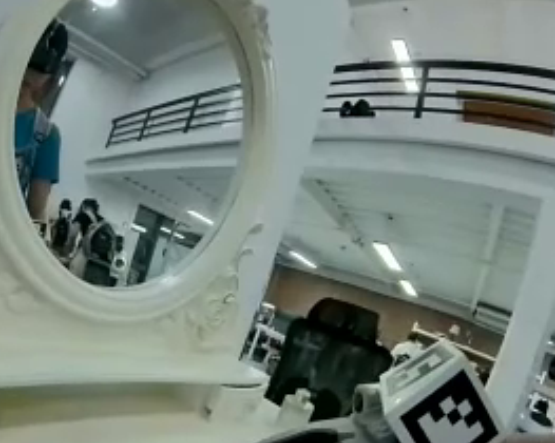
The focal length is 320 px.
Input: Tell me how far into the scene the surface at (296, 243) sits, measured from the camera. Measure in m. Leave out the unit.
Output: 4.771
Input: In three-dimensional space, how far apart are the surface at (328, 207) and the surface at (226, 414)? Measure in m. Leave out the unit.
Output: 3.885
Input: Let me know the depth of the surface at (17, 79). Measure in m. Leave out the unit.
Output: 0.327
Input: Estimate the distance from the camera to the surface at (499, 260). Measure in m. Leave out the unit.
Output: 3.638
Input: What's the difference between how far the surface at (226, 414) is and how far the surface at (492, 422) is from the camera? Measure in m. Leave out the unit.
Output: 0.355
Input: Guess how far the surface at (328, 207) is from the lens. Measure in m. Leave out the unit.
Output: 4.294
